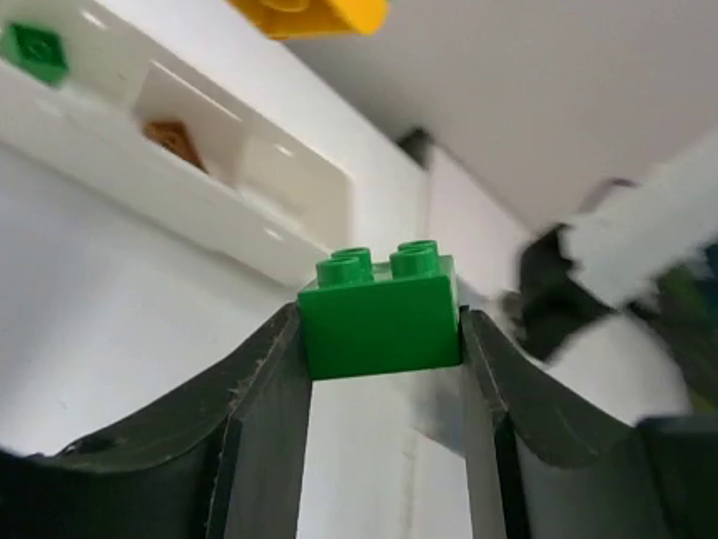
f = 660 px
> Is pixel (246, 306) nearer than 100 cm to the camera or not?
Yes
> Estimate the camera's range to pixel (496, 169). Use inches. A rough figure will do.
32 in
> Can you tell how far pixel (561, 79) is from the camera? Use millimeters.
722 mm
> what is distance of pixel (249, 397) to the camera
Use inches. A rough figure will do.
4 in
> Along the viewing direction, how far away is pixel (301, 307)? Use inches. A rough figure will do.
5 in
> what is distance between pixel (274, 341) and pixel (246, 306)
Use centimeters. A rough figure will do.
35 cm
